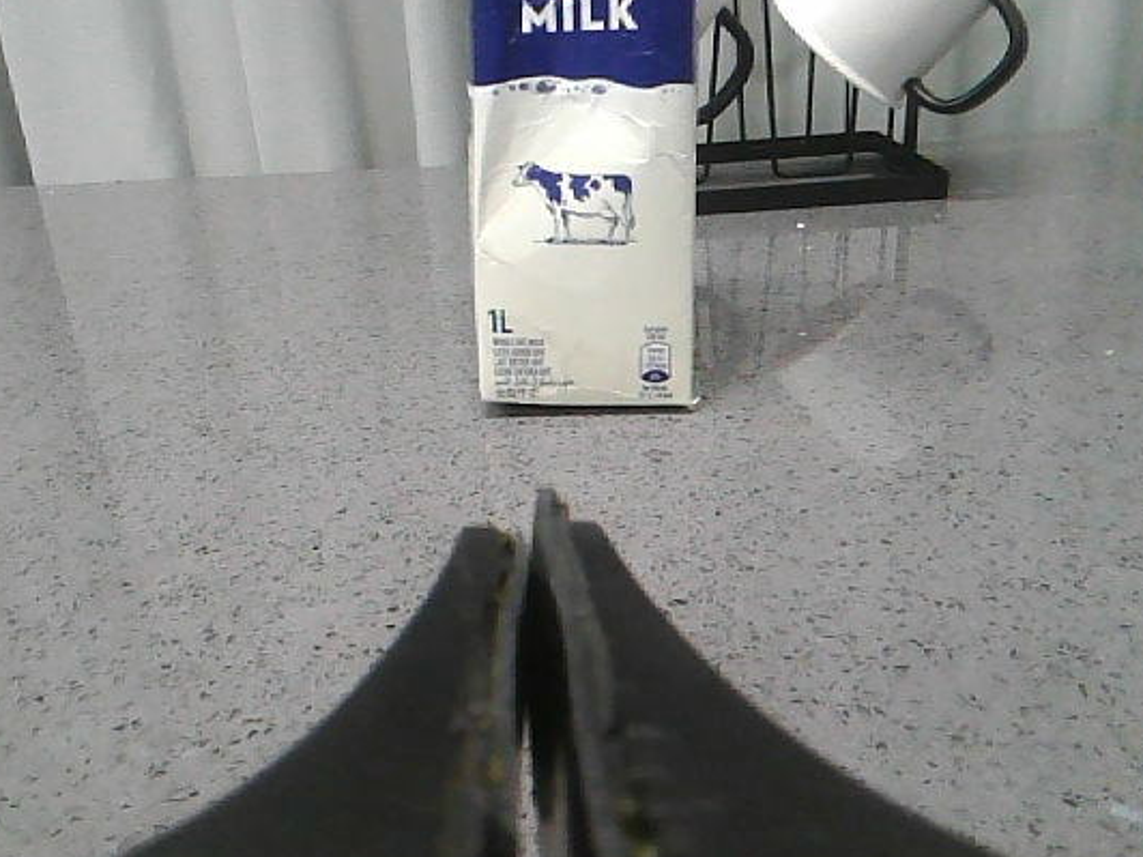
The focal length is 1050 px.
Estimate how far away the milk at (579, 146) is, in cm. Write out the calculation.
Real size ~ 7.0 cm
Edges: (471, 146), (692, 146)
Size in the image = 692 - 471 = 221 px
Depth = focal length * real size / size in the image = 1050 * 7.0 / 221 = 33.3 cm
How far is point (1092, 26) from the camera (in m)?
0.740
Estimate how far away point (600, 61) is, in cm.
32.4
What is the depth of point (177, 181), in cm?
79.4
